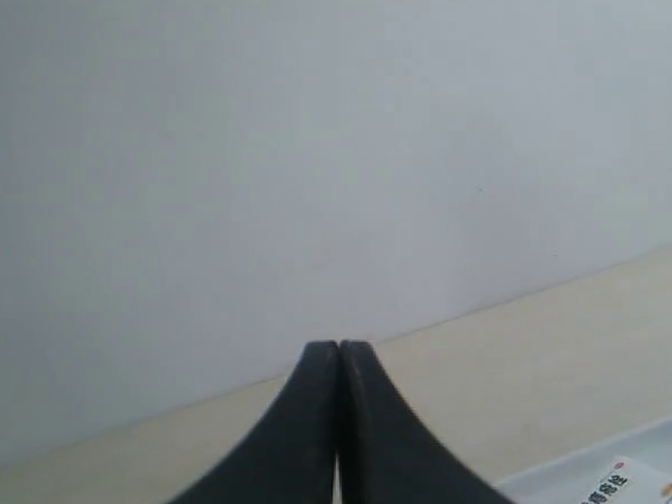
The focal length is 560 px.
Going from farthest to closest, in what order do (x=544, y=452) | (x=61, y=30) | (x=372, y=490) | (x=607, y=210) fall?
(x=607, y=210) > (x=61, y=30) > (x=544, y=452) > (x=372, y=490)

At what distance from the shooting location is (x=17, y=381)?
636 mm

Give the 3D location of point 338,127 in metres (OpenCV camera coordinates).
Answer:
(0.003, -0.144, 0.642)

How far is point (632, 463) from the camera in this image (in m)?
0.401

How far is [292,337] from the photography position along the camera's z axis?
0.706 metres

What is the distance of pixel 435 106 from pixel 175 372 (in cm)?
44.7

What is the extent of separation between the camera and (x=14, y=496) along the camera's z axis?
1.977ft

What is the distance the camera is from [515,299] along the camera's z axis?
77.5 centimetres

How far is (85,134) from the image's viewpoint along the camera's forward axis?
1.901 ft

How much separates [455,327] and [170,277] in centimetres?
36.7

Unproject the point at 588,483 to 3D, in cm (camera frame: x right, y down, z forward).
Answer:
(19.2, 17.6, 43.6)

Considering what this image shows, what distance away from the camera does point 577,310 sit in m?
0.706

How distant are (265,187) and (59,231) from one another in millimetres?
222

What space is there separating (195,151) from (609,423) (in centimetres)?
48.2

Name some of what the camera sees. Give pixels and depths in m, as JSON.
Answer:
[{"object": "box", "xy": [630, 498], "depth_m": 0.373}]

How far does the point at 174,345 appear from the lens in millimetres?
670

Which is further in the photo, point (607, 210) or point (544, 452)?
point (607, 210)

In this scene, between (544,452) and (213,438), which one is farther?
(213,438)
